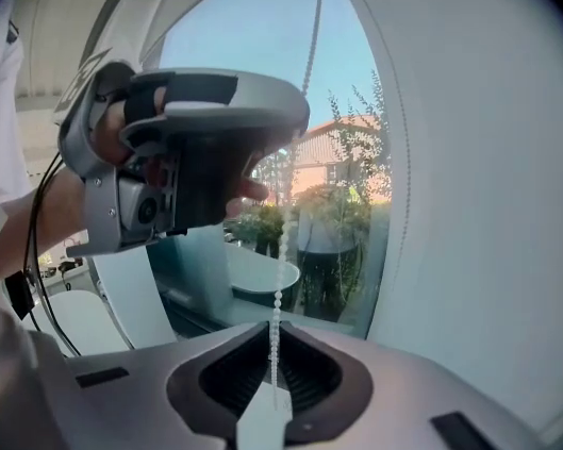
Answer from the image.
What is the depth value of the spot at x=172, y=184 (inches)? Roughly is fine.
5 inches

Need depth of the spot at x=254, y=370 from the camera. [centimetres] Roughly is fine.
6 centimetres

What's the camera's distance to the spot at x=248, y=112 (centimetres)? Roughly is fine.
9 centimetres

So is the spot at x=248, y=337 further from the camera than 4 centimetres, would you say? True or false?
true

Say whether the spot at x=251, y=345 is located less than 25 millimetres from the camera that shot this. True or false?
false

